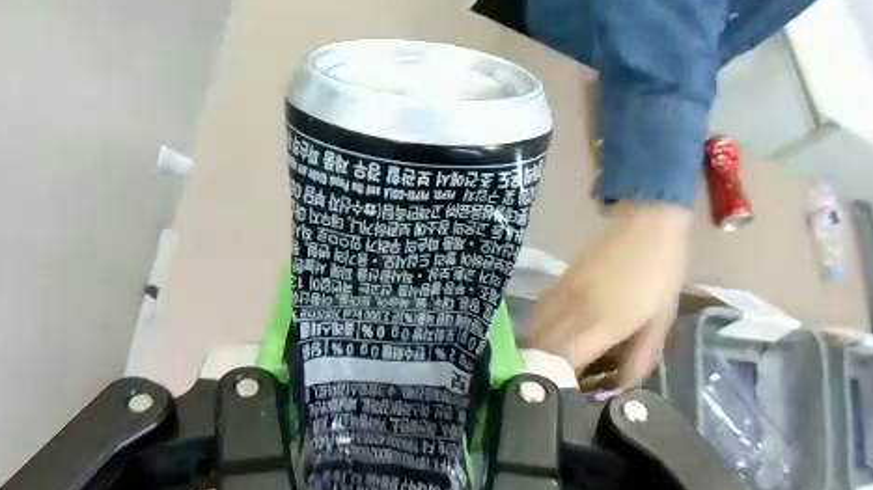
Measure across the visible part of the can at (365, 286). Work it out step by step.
Real size ≈ 3.5 cm
Opposite edges: (291, 286), (504, 286)
Size in pixels = 504 - 291 = 213 px
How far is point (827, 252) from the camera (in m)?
0.92
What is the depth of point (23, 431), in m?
1.10
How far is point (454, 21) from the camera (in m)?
0.80
